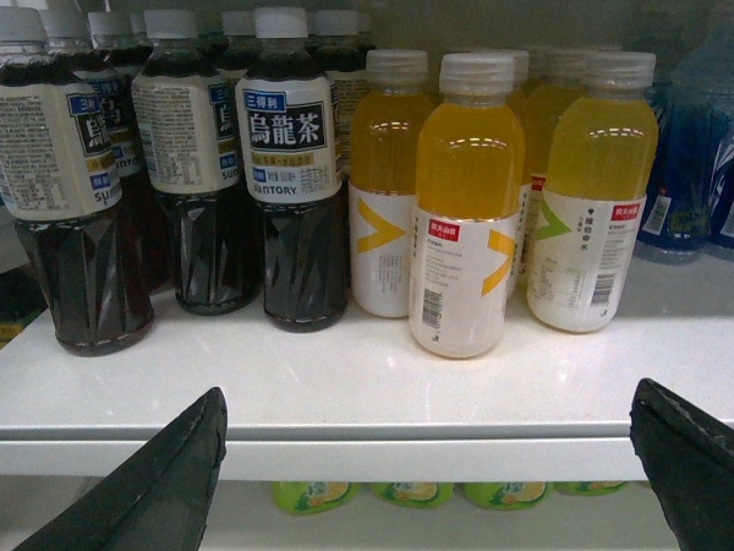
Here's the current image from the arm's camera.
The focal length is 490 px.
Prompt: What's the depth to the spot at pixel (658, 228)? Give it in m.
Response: approximately 0.452 metres

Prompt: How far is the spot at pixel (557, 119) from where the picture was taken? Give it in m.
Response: approximately 0.316 metres

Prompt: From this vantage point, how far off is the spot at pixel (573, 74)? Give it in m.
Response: approximately 0.310 metres

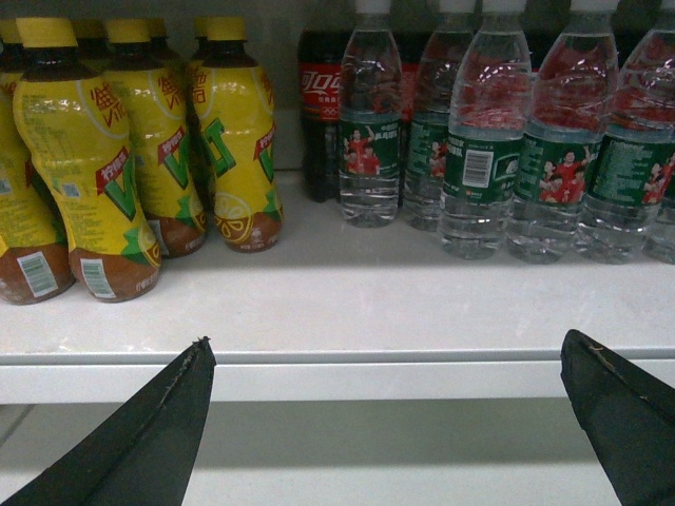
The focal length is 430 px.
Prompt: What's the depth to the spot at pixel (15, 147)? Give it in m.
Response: approximately 0.299 metres

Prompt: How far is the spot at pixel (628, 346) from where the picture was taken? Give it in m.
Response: approximately 0.304 metres

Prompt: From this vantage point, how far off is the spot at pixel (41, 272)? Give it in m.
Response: approximately 0.335 metres

